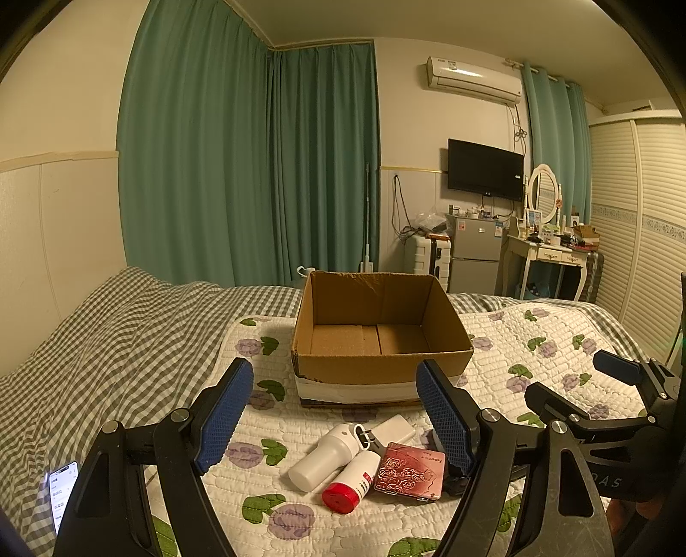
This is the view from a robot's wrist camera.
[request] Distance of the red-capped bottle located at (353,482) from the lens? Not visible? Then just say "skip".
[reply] Its depth is about 8.1 inches.
